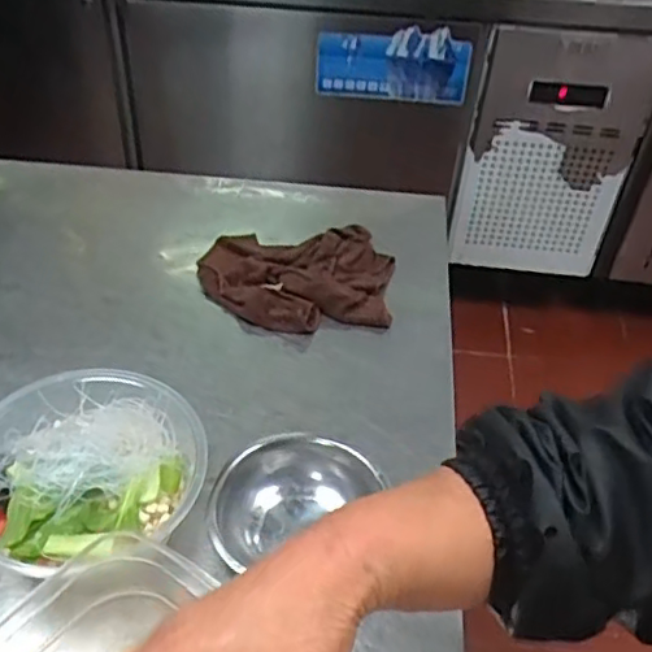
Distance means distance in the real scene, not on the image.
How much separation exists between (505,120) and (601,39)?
22.9 centimetres

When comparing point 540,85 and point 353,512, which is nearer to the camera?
point 353,512

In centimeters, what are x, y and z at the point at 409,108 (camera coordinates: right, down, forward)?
(17.3, -45.0, 161.3)

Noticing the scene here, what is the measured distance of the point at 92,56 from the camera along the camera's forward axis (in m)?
1.650

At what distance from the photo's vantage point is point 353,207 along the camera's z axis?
93.1 cm

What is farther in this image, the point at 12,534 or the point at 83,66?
the point at 83,66

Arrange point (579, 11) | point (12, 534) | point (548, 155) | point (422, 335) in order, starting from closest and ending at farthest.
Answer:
point (12, 534), point (422, 335), point (579, 11), point (548, 155)

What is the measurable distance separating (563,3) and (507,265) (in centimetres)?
55.7

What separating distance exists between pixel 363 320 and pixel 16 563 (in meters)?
0.383

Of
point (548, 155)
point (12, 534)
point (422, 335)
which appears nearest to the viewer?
point (12, 534)

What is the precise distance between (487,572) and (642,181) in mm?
1526

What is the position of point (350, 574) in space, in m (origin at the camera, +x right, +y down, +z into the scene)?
(0.010, 0.099, 0.296)

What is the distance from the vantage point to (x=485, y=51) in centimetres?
154.5

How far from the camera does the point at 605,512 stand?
319mm

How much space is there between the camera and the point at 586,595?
0.321 metres

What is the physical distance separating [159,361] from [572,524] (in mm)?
451

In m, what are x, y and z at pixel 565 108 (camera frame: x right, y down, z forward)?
(0.486, -0.439, 1.586)

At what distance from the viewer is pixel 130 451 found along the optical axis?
0.519 meters

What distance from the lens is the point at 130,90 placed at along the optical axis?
1669 mm

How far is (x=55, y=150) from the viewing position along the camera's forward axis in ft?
5.885

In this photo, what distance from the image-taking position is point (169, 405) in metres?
0.558

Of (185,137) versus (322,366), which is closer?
(322,366)

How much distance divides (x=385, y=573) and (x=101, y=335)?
46.8 cm
